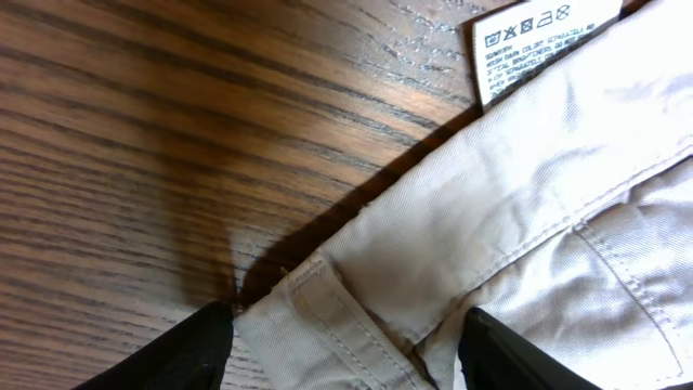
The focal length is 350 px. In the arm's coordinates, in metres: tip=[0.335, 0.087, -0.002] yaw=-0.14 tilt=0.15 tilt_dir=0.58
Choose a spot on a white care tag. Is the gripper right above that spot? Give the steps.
White care tag: at (527, 34)
Going straight down, the gripper lands at: (345, 320)
Offset right in the image ≈ 0.041 m
Offset up in the image ≈ 0.072 m
Image right, in the arm's axes = (cos(yaw), sin(yaw)) = (cos(-0.14), sin(-0.14)) = (0.990, -0.140)
Image up, in the arm's axes = (-sin(yaw), cos(yaw)) = (0.140, 0.990)
Move = offset right · image right + offset up · image up = 0.041 · (0.990, -0.140) + 0.072 · (0.140, 0.990) = (0.051, 0.066) m
Target = tip + move = (0.335, 0.087) + (0.051, 0.066) = (0.386, 0.153) m
Length of the move = √(0.051² + 0.066²) = 0.083 m
Lined up (within 0.02 m)? 0.083 ≥ 0.02, so no
